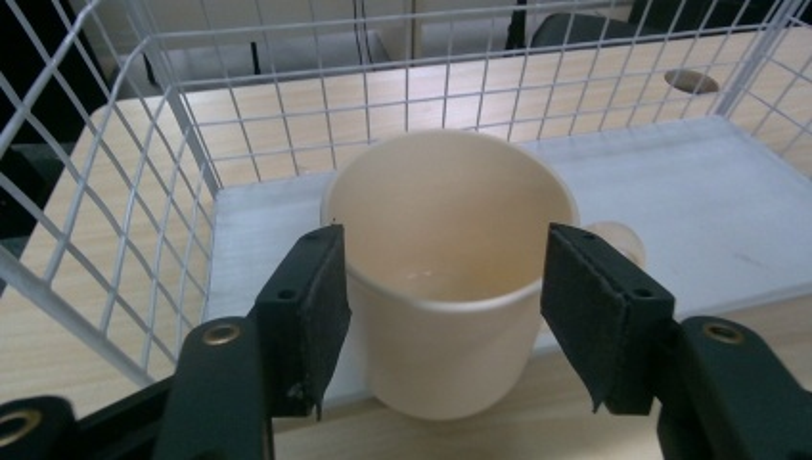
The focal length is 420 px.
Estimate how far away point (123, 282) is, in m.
0.240
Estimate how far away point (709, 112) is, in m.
0.345
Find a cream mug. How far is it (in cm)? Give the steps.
Pixel: (443, 200)
Opposite edges: (426, 130), (499, 398)
Apparent size = √((499 − 426)² + (398 − 130)²) = 278 px
Physical size ≈ 11.6 cm
Depth = focal length × physical size ÷ apparent size = 420 × 11.6 ÷ 278 = 17.5 cm
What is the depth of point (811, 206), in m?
0.268
